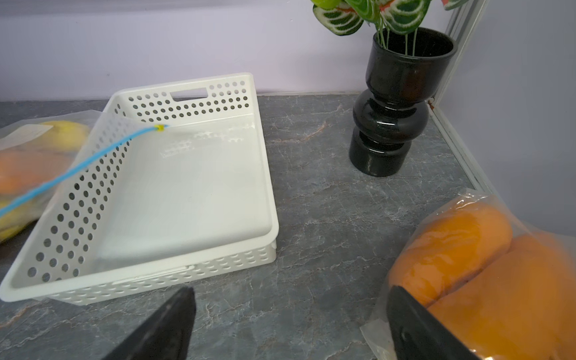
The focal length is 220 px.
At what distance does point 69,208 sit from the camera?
0.29 metres

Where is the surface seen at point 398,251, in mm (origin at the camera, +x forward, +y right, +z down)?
(292, 144, 85)

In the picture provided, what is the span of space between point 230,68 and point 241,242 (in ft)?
1.39

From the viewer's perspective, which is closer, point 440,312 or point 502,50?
point 440,312

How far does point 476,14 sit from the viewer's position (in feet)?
1.34

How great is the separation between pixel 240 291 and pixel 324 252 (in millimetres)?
113

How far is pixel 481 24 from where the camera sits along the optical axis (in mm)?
406

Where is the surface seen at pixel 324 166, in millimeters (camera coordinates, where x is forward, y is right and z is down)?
(388, 64, -23)

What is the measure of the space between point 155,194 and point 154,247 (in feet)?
0.29

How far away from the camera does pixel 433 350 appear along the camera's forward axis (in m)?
0.07

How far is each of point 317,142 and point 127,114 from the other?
35.9 centimetres

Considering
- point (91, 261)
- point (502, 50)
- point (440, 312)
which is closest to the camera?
point (440, 312)

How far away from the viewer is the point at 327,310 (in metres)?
0.25

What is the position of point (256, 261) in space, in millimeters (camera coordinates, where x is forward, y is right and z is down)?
(270, -38, 90)

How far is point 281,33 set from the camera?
458 millimetres

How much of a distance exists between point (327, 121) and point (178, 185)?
0.30 metres

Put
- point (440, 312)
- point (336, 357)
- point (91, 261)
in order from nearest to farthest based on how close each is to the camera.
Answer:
point (440, 312)
point (336, 357)
point (91, 261)

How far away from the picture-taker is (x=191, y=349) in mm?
237

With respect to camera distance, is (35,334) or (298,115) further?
(298,115)

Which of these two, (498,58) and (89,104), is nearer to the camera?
(498,58)

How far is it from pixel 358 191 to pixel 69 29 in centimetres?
66.6

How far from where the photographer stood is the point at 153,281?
24.9 centimetres

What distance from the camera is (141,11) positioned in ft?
1.45
